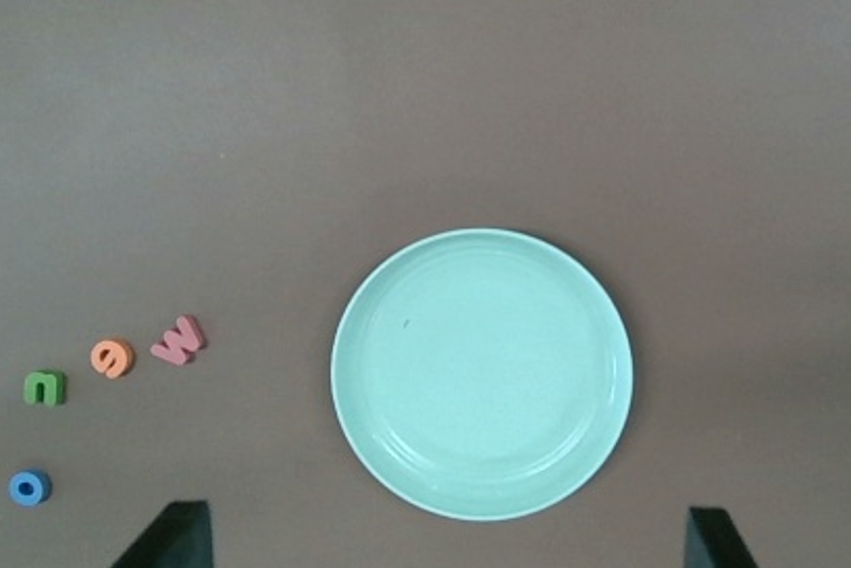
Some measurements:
Input: What does the blue plate seen at column 483, row 358 measure across?
Output: 0.198 metres
Input: What's the distance to the blue plate seen at column 483, row 358 from the camera position?
Output: 0.548 metres
